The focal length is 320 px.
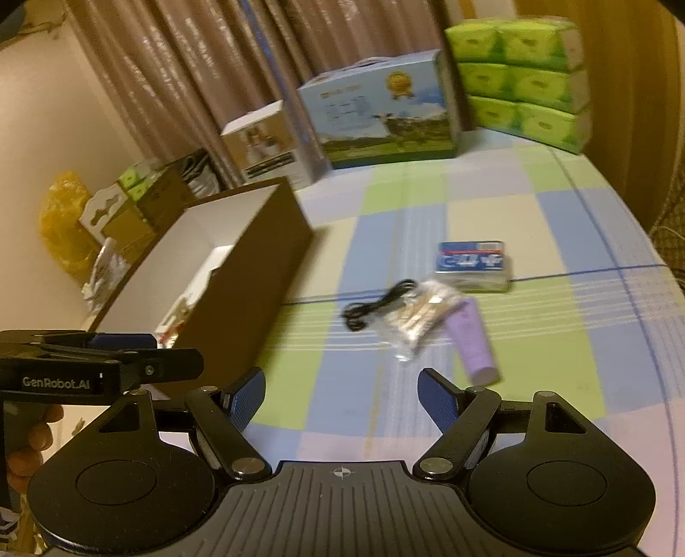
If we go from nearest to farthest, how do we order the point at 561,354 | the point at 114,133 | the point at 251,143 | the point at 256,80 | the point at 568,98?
the point at 561,354, the point at 568,98, the point at 251,143, the point at 256,80, the point at 114,133

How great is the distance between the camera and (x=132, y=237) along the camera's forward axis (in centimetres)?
104.7

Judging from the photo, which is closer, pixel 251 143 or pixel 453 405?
pixel 453 405

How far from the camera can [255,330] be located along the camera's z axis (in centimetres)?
37.5

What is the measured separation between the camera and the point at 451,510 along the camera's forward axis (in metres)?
0.044

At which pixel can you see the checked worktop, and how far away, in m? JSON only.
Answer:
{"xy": [428, 223], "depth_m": 0.437}

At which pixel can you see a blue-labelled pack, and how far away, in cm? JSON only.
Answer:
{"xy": [473, 264], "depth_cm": 32.2}

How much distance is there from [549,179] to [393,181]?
0.902 feet

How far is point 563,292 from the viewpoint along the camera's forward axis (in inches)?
11.34

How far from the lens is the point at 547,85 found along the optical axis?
14.71 inches

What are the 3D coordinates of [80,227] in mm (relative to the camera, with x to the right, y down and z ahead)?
(-1186, -311, 1060)

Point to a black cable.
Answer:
(377, 309)

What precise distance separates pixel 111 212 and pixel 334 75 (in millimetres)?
1295

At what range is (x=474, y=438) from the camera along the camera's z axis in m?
0.066

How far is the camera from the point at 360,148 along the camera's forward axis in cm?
59.0

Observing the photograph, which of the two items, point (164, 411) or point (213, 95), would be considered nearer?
point (164, 411)

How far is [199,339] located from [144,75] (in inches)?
70.24

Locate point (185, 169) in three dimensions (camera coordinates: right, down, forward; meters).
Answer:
(-0.771, -0.618, 1.346)

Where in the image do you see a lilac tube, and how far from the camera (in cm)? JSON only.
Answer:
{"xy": [473, 343], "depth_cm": 27.2}

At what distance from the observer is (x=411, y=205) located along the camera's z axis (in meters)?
0.478

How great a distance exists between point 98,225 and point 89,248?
5.00 inches
